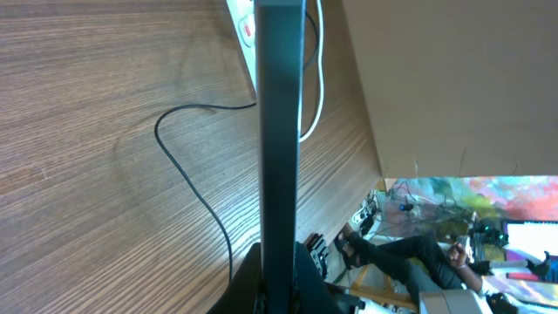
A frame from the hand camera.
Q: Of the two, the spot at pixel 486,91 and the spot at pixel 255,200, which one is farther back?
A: spot at pixel 486,91
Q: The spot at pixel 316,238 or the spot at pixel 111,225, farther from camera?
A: spot at pixel 316,238
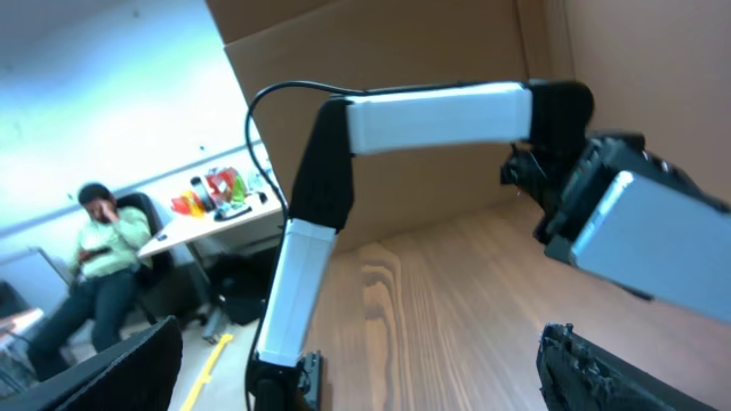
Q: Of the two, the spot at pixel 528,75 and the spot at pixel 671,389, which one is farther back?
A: spot at pixel 528,75
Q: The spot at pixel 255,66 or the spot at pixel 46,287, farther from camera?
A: spot at pixel 46,287
